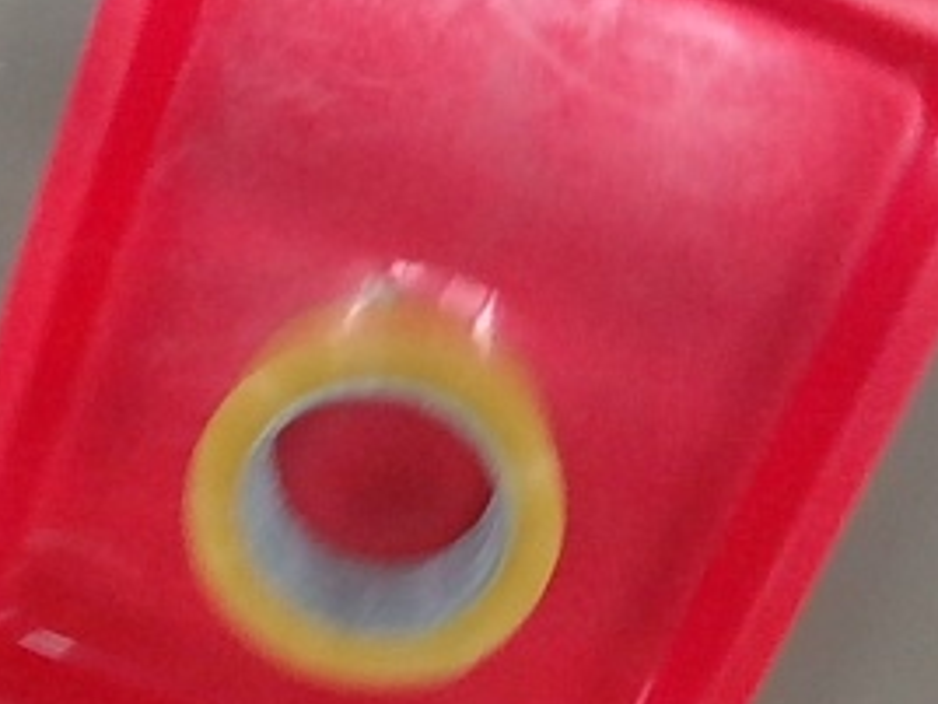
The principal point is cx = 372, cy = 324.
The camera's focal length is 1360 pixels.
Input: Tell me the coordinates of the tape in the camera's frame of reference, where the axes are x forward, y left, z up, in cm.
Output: (45.0, 0.0, -6.1)
